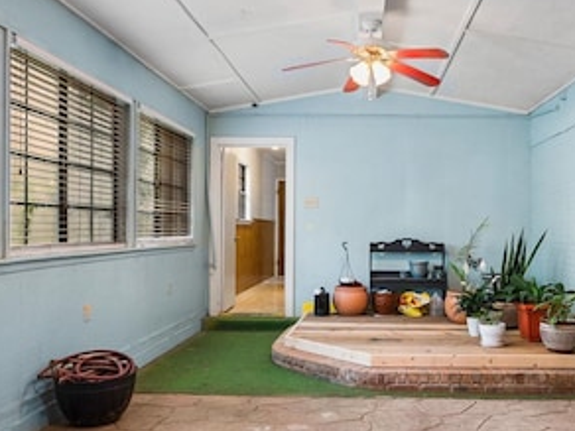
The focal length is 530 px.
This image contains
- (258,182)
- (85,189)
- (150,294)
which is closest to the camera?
(85,189)

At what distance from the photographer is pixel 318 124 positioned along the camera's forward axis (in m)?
6.06

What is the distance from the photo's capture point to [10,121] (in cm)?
309

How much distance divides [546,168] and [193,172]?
146 inches

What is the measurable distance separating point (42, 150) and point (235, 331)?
304 cm

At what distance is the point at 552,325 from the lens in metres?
3.71

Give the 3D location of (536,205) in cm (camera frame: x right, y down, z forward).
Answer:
(275, -11, 545)

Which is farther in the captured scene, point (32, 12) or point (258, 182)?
point (258, 182)

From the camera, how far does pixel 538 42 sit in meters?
3.87

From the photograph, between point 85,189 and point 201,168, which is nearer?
point 85,189

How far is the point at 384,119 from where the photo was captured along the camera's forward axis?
19.6ft

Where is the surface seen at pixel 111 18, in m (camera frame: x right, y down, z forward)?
(-1.10, -1.26, 3.75)

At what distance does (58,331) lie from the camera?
338 centimetres

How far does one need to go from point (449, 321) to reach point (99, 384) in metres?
3.27

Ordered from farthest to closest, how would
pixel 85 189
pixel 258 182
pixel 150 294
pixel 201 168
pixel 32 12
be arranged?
pixel 258 182, pixel 201 168, pixel 150 294, pixel 85 189, pixel 32 12

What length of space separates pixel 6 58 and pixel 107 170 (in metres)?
1.31

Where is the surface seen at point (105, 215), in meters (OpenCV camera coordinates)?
(-1.32, 0.02, 4.23)

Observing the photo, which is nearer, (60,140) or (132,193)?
(60,140)

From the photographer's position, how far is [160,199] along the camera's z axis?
5.13m

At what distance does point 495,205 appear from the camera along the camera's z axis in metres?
5.67

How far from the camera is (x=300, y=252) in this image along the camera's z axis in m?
6.03

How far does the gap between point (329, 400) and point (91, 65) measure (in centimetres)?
274

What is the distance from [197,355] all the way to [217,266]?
1.44m
